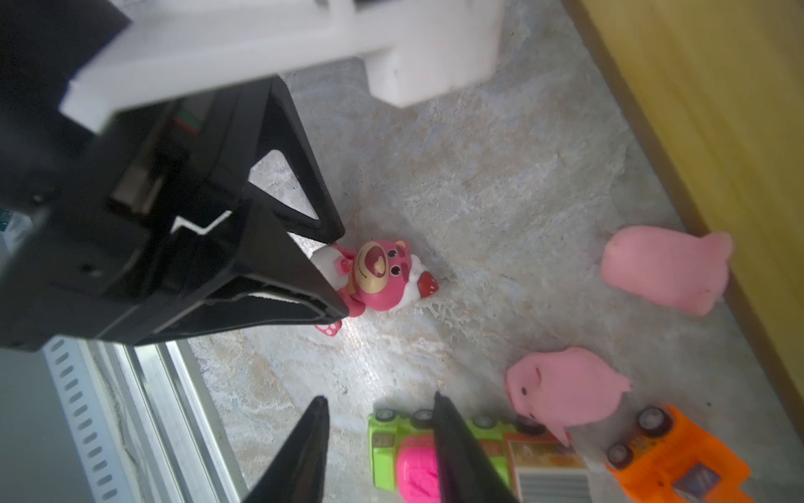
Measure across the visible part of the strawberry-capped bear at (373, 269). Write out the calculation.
Physical size ≈ 3.3 cm
Edges: (369, 241), (380, 310)
Size in the image = √((380 - 369)² + (310 - 241)²) = 70 px
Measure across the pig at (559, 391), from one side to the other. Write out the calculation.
Physical size ≈ 3.9 cm
Edges: (538, 422), (589, 351)
Size in the image = √((589 - 538)² + (422 - 351)²) = 87 px
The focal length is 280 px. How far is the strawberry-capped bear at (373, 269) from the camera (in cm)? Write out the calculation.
Distance = focal length · physical size / size in the image = 280 · 3.3 / 70 = 13.2 cm
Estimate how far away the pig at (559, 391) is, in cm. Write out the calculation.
Distance = focal length · physical size / size in the image = 280 · 3.9 / 87 = 12.6 cm
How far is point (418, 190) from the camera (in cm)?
16.7
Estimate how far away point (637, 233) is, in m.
0.124
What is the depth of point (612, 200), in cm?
14.4
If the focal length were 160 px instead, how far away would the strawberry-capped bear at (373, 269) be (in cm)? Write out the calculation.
Distance = focal length · physical size / size in the image = 160 · 3.3 / 70 = 7.5 cm
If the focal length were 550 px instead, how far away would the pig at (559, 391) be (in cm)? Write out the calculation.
Distance = focal length · physical size / size in the image = 550 · 3.9 / 87 = 24.7 cm
